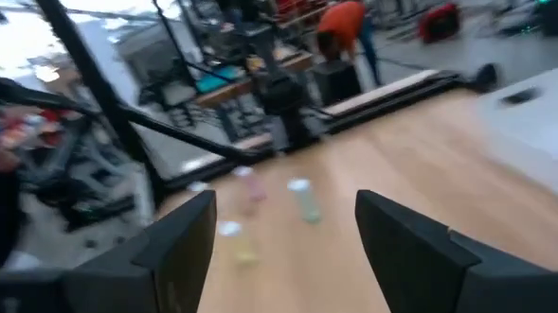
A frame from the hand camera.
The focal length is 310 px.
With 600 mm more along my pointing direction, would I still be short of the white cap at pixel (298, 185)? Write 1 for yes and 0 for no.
0
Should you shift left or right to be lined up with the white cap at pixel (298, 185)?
Right.
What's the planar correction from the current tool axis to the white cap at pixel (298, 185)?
40 mm to the right, then 148 mm down.
